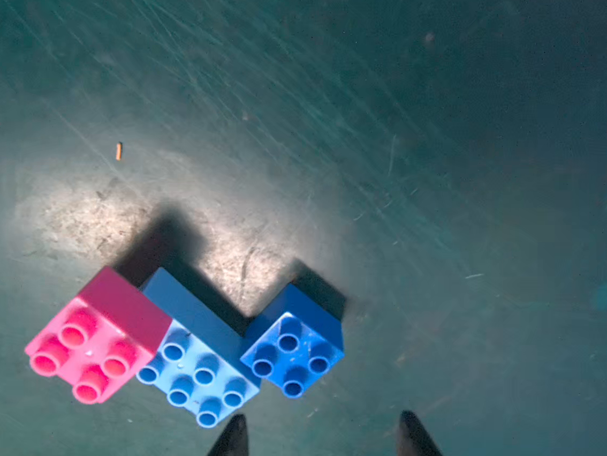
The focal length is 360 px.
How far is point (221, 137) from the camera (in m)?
0.13
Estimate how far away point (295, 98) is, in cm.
12.9
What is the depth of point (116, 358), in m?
0.12
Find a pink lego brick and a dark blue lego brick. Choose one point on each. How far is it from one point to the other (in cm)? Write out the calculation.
Pink lego brick: at (102, 338), depth ≈ 11.9 cm
Dark blue lego brick: at (295, 336), depth ≈ 14.3 cm
Gap in the image plane ≈ 6.3 cm
Depth gap = 14.3 - 11.9 = 2.4 cm
Total distance = sqrt(gap in the image plane^2 + depth gap^2) = sqrt(6.3^2 + 2.4^2) = 6.7 cm
